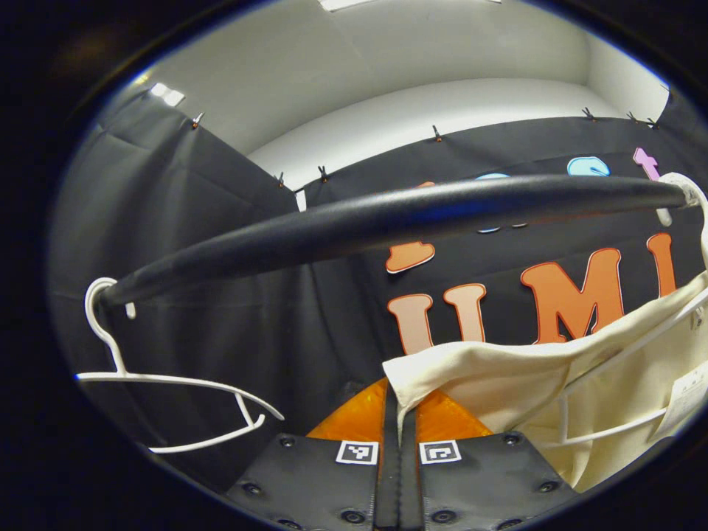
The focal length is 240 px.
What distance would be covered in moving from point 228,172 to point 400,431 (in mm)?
897

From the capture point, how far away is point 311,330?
2.821 ft

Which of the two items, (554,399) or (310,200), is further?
(310,200)

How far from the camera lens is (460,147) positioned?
30.86 inches

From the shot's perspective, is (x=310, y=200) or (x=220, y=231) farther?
(x=310, y=200)

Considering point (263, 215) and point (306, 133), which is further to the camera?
point (306, 133)

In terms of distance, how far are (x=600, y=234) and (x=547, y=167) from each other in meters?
0.338

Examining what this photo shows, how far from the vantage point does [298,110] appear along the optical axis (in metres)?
1.254

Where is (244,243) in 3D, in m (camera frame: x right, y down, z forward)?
(-0.044, -0.010, 0.087)

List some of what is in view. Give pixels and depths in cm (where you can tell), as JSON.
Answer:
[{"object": "black rail", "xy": [400, 214], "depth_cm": 7.5}, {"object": "empty white hanger", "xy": [171, 391]}, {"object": "cream garment", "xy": [592, 391]}]

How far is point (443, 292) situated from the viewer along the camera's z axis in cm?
71.4

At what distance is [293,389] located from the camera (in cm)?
67.2

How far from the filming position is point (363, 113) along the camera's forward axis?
44.05 inches

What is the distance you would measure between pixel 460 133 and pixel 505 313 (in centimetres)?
85.4

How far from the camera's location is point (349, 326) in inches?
36.18

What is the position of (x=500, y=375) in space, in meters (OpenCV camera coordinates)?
(0.086, 0.078, 0.110)

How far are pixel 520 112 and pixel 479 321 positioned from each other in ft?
3.623

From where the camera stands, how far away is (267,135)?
145.6 cm
